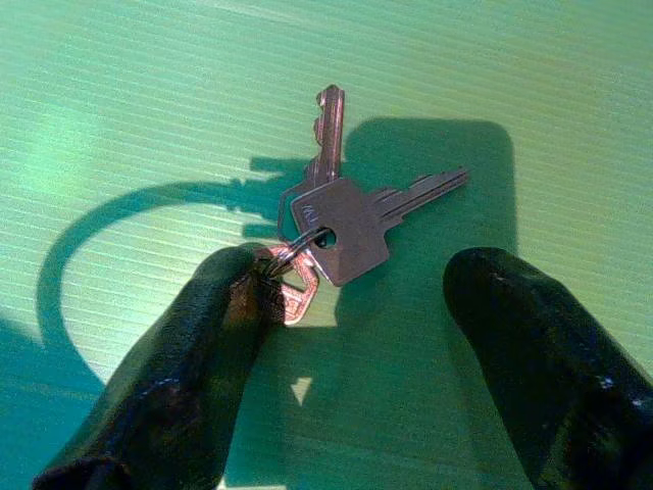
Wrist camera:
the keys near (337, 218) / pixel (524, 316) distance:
47 millimetres
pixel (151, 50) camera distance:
113 millimetres
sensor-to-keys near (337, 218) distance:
103 millimetres
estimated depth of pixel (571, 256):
103 millimetres
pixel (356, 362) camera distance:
101 millimetres
